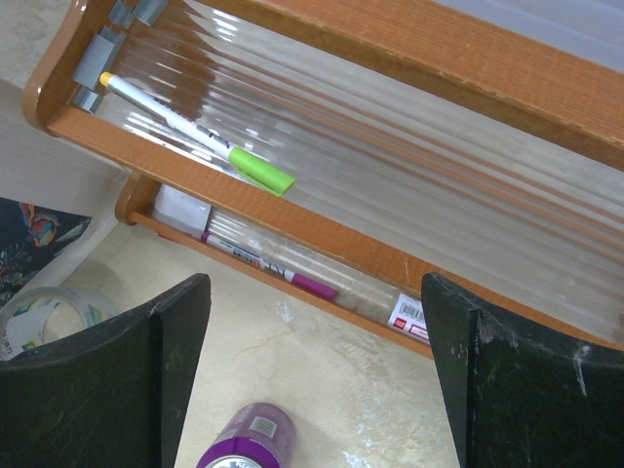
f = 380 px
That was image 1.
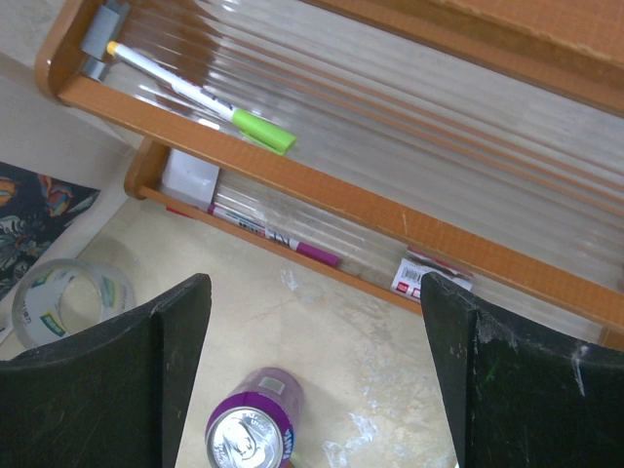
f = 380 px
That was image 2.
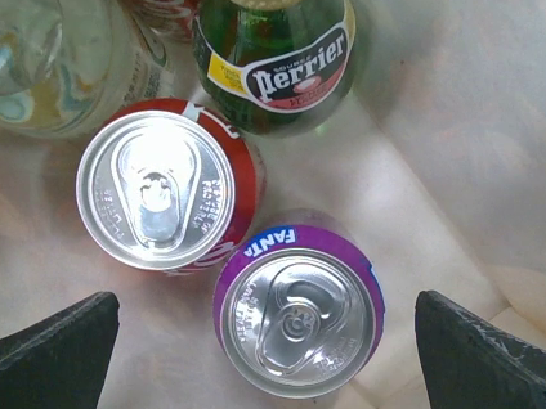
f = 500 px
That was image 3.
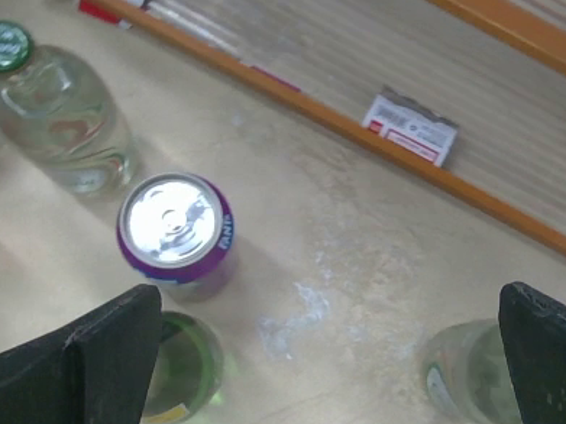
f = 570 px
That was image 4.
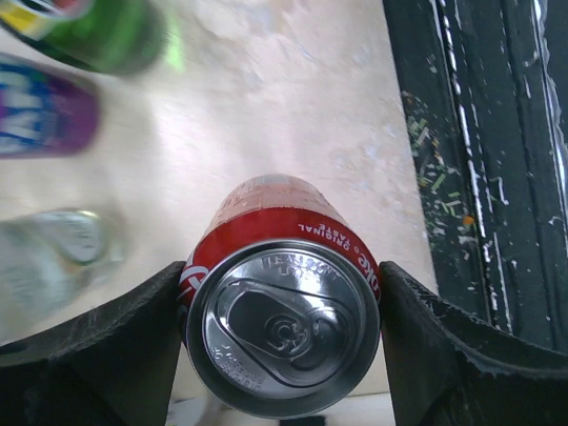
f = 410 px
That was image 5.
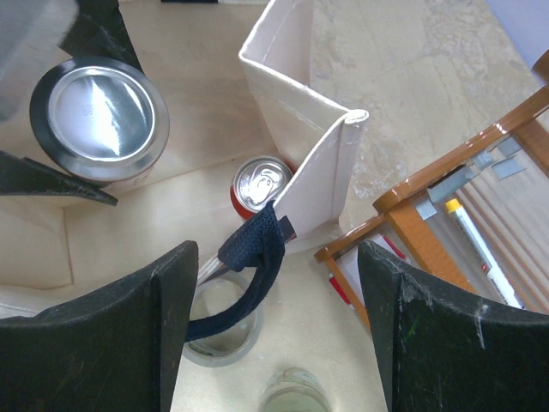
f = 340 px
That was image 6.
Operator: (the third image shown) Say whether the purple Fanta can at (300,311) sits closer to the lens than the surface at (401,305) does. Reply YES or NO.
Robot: YES
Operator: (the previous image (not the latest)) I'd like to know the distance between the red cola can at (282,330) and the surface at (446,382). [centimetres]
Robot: 5.3 cm
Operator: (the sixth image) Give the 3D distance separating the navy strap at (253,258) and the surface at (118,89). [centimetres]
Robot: 11.0 cm
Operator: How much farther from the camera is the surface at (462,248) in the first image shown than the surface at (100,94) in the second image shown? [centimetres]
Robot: 12.9 cm
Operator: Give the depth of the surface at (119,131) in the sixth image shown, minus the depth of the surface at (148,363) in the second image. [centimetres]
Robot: 7.6 cm
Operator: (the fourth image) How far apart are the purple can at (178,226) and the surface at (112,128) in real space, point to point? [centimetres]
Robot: 8.6 cm
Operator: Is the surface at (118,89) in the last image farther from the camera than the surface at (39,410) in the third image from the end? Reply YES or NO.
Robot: YES
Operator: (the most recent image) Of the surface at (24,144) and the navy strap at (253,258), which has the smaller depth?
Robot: the navy strap at (253,258)
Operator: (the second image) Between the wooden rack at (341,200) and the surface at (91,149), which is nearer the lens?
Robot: the wooden rack at (341,200)
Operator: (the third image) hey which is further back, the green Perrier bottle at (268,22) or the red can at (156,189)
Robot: the red can
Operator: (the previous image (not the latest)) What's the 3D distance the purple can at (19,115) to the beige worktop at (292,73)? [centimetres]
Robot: 17.4 cm
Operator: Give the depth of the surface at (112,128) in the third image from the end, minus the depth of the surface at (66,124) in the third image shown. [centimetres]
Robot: 17.9 cm
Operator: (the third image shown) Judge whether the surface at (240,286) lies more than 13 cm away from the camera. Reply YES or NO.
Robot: YES
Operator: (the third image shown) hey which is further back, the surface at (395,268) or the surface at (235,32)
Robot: the surface at (395,268)
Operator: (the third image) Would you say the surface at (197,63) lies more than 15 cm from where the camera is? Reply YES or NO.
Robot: YES
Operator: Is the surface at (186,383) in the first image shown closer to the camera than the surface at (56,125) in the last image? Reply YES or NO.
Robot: YES
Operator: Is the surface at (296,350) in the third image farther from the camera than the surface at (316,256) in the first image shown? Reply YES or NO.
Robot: NO
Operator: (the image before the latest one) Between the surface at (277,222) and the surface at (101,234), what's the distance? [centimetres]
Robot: 22.3 cm
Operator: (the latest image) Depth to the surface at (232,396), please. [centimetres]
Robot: 36.1 cm
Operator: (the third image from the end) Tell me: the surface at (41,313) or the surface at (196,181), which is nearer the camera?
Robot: the surface at (196,181)
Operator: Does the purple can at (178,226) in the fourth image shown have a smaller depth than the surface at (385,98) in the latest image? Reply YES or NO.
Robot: YES
